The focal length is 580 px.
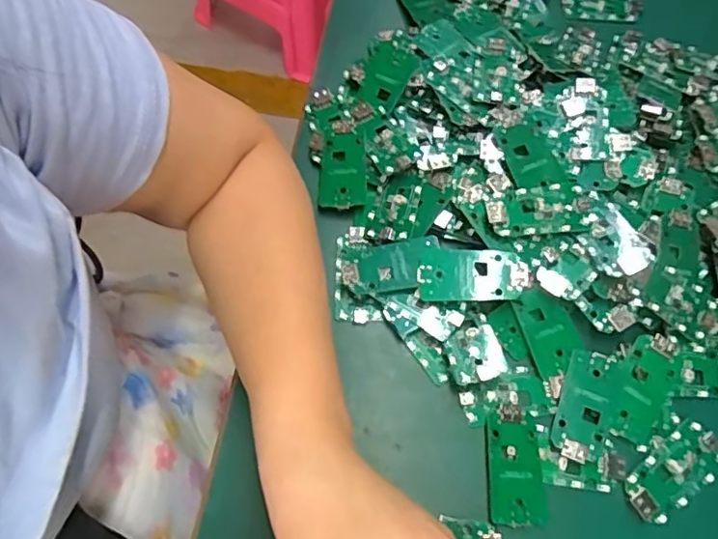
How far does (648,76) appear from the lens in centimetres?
42.5

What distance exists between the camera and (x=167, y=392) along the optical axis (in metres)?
0.397

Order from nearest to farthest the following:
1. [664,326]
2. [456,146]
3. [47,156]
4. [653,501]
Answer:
1. [47,156]
2. [653,501]
3. [664,326]
4. [456,146]

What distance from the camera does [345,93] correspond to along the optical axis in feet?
1.410

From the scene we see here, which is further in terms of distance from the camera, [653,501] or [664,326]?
[664,326]

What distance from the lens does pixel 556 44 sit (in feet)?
1.421

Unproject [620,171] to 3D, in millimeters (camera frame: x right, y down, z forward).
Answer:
(168, -63, 374)

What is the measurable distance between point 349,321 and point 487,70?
20.2 cm

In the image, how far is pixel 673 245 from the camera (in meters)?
0.355

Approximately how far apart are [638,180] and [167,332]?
13.16 inches

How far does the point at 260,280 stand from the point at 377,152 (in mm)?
144

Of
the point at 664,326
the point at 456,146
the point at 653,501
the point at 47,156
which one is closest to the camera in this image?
the point at 47,156

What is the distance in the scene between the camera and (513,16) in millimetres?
456

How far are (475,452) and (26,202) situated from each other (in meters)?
0.256

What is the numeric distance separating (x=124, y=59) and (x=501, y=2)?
0.325m

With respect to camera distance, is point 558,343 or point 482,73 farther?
point 482,73

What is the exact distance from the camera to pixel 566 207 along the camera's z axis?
358 millimetres

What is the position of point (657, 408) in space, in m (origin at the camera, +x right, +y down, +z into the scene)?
(0.173, 0.080, 0.337)

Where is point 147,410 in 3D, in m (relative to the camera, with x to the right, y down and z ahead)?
(-0.134, 0.089, 0.368)

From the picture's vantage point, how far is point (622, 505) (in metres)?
0.317

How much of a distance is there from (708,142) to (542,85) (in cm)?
11.9

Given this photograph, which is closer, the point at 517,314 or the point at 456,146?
the point at 517,314

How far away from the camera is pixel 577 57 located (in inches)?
16.81
